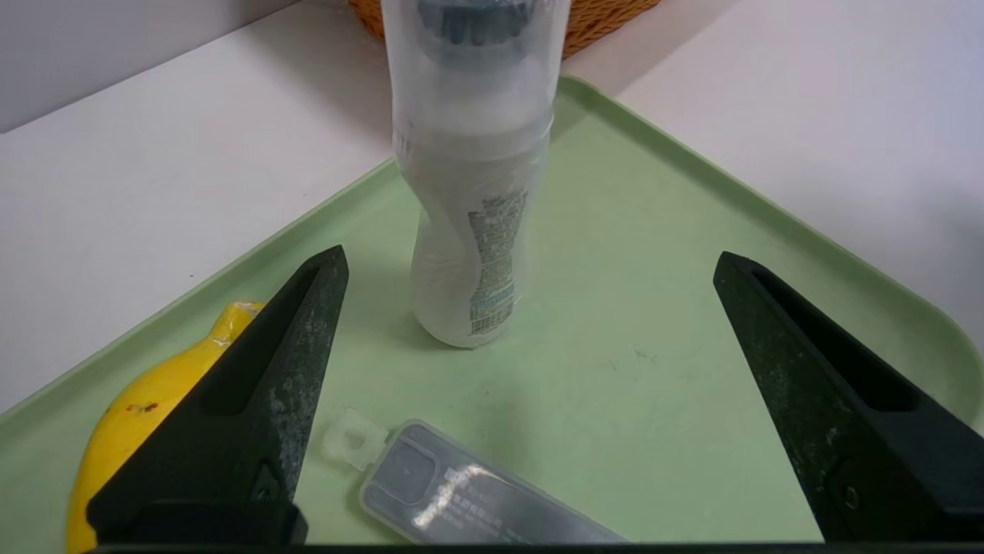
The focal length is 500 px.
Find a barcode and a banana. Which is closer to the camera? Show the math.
Barcode: at (487, 324), depth ≈ 19.5 cm
Banana: at (151, 395), depth ≈ 16.4 cm
Depths: 16.4 < 19.5
Answer: banana
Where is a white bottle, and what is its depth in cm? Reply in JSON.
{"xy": [473, 48], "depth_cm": 9.8}
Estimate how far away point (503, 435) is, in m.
0.195
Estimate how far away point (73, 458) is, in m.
0.181
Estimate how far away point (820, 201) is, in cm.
26.8
